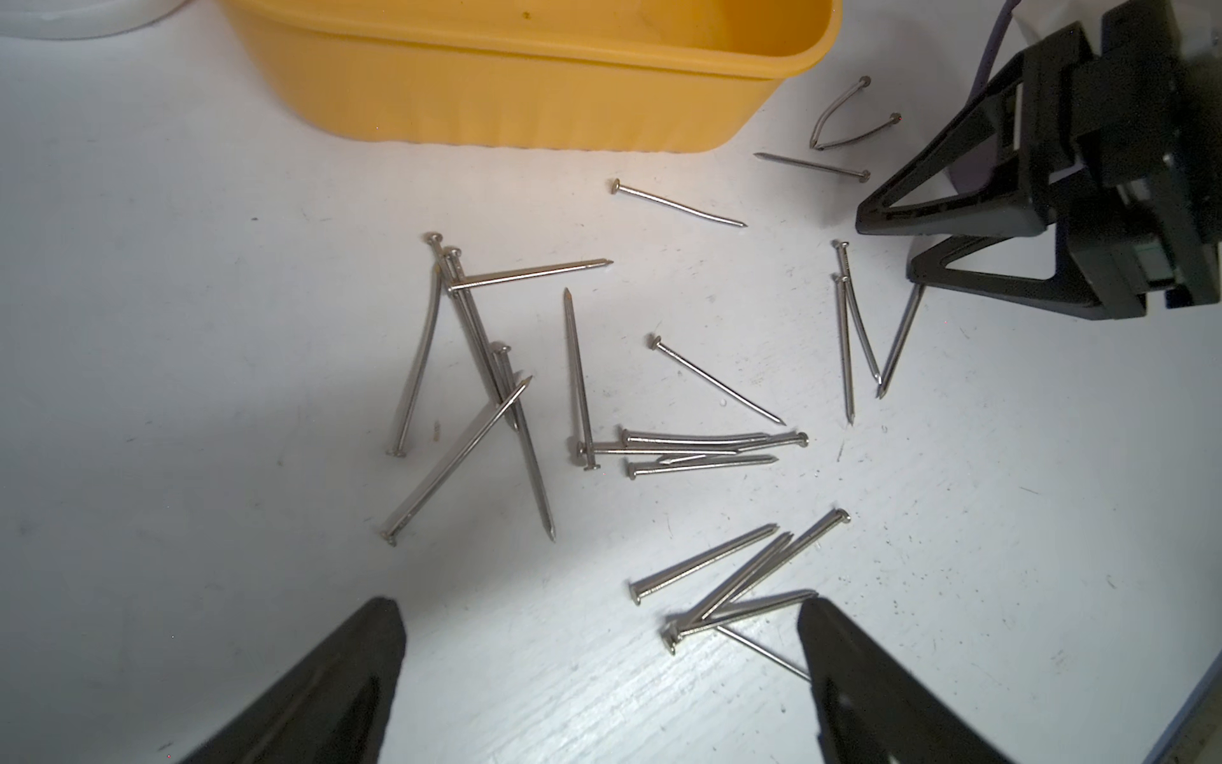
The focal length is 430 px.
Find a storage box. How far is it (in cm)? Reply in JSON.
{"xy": [516, 99], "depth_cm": 16.3}
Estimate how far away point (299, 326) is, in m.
0.158
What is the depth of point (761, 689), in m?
0.177
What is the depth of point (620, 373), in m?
0.189
